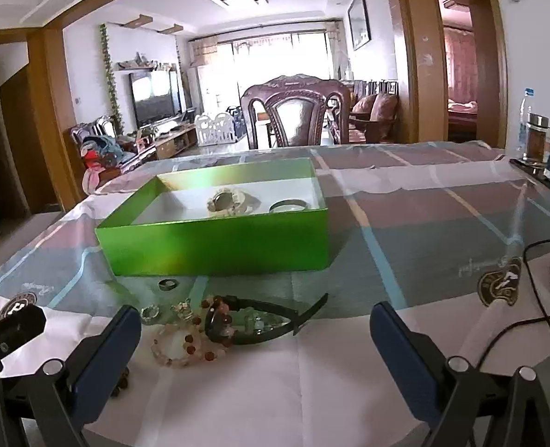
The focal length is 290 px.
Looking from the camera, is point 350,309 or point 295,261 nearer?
point 350,309

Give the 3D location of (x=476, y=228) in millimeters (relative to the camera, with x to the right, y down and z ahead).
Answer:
(300, 6, 347)

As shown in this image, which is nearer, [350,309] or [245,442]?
[245,442]

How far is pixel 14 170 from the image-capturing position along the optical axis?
2713mm

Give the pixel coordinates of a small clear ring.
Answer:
(150, 312)

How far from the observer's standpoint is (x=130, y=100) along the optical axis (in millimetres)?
3684

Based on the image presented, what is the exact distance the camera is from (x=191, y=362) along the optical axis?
21.5 centimetres

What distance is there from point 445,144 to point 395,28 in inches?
73.37

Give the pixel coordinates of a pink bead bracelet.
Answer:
[180, 349]

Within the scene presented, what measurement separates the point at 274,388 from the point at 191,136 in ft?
17.225

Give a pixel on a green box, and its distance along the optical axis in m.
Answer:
[215,243], 0.298 m

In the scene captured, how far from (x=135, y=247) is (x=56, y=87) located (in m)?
3.384

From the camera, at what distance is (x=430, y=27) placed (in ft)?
5.241

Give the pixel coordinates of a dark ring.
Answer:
(167, 284)

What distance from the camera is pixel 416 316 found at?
233 millimetres

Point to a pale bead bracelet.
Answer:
[225,202]

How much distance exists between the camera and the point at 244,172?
471 millimetres

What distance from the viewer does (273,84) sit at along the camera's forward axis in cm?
107.2

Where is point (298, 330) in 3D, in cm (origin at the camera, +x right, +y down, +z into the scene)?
(2.1, 9.5, 23.9)

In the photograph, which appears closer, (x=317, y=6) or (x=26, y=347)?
(x=26, y=347)

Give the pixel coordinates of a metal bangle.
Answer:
(288, 206)

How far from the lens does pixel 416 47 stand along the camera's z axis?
172.2 centimetres

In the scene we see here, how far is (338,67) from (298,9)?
1476mm
